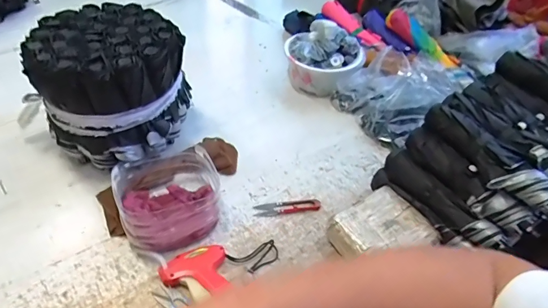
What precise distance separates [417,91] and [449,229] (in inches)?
13.52

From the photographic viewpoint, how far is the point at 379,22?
1058 millimetres

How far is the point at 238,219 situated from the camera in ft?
2.20

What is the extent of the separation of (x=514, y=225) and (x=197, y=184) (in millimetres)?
513

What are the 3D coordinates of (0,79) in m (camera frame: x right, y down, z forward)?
(-0.673, -0.184, 0.955)

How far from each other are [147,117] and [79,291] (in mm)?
290

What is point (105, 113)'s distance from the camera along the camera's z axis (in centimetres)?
62.8

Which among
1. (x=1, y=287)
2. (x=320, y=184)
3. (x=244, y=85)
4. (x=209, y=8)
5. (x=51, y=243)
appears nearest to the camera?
(x=1, y=287)

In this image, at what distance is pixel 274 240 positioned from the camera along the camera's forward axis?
642mm

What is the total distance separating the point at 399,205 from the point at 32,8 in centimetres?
137.2

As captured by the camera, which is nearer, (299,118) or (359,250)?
(359,250)

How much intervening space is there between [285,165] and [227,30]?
0.60 metres

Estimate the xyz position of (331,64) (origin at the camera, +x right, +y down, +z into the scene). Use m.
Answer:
(0.135, -0.210, 0.907)

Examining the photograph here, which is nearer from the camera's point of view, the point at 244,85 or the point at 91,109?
the point at 91,109

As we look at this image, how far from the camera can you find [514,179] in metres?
0.54

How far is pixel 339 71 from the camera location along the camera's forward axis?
34.08 inches

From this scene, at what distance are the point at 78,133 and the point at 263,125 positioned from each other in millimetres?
378

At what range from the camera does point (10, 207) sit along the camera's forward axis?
68.4 cm

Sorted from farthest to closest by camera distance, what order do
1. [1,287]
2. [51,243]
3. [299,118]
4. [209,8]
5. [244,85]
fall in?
[209,8], [244,85], [299,118], [51,243], [1,287]

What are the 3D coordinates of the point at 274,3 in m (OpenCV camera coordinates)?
(0.003, -0.611, 1.576)

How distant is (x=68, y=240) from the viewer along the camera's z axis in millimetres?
629

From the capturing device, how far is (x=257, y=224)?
0.66m

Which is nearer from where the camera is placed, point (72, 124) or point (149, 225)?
point (149, 225)
